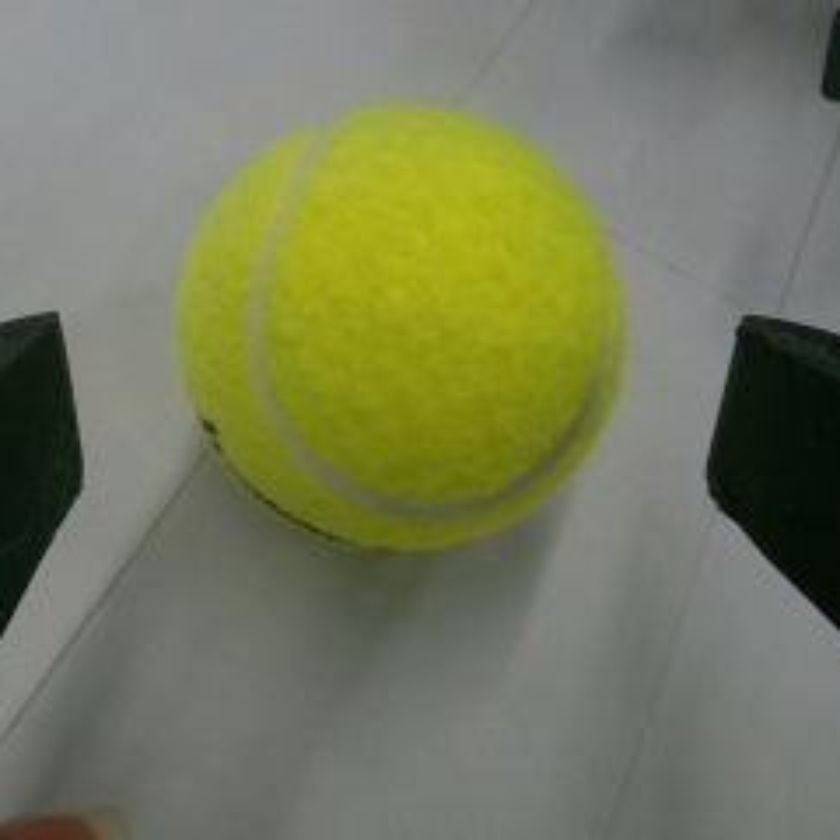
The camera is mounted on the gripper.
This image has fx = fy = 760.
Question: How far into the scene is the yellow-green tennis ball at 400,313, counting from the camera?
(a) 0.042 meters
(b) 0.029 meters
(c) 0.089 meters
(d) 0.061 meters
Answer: c

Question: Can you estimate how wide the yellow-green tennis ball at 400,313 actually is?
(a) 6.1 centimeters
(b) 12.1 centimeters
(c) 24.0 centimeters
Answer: a

